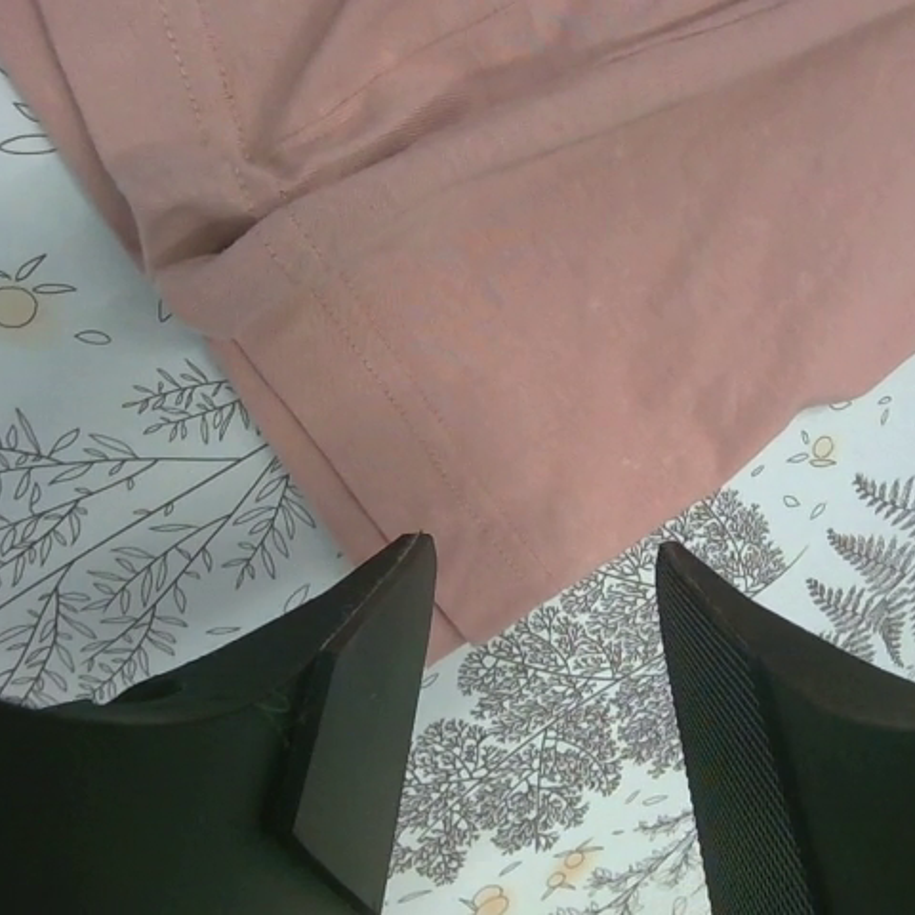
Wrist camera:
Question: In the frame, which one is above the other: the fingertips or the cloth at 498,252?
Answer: In the frame, the cloth at 498,252 is above the fingertips.

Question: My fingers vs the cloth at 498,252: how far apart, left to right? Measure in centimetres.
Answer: Should be 1.0 centimetres left.

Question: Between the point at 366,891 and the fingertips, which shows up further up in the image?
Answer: The fingertips are further up in the image.

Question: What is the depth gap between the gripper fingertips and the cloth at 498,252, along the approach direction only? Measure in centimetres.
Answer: About 6.9 centimetres along the axis.

